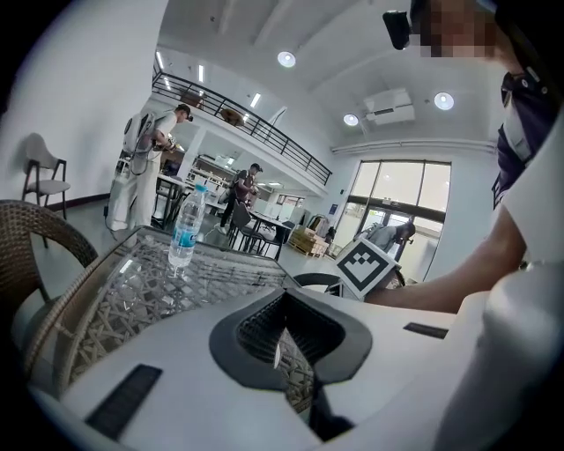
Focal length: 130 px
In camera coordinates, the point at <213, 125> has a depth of 2.70 metres.
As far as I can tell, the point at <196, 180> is 2.95 metres from the camera.
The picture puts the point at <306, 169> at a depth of 4.47 metres.
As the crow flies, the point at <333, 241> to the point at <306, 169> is 2.70 metres.
